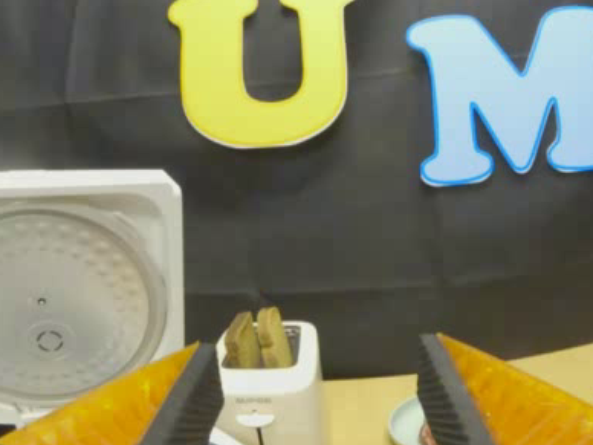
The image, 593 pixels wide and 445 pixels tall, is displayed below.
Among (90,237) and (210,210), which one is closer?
(90,237)

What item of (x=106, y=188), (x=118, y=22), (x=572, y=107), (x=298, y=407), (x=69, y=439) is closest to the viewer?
(x=69, y=439)

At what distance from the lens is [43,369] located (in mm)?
375

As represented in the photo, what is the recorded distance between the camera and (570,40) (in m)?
0.694

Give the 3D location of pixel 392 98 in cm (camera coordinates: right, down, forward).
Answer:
(16.1, -23.2, 77.8)

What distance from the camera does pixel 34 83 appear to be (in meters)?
0.865

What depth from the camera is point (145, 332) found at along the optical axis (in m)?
0.435

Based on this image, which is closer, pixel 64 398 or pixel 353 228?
pixel 64 398

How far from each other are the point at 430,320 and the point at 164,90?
670mm

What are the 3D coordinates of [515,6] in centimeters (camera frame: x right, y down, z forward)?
(39.1, -41.6, 71.6)

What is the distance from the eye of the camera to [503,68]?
0.724 metres

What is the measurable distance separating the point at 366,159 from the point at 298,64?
0.740ft

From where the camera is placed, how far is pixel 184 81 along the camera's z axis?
2.719 feet

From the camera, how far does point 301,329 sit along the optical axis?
2.294 ft

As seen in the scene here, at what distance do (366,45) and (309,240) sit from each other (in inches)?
15.55

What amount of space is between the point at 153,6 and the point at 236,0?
0.172m

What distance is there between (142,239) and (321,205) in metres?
0.456

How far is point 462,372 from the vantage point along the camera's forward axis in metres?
0.129

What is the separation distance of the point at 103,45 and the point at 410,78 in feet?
1.958

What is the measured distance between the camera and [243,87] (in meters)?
0.822

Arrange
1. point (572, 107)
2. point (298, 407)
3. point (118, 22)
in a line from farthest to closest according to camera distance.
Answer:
point (118, 22) > point (572, 107) > point (298, 407)

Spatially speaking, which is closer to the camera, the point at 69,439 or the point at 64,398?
the point at 69,439

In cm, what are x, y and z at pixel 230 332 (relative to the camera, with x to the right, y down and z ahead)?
(-8.5, 16.4, 61.5)
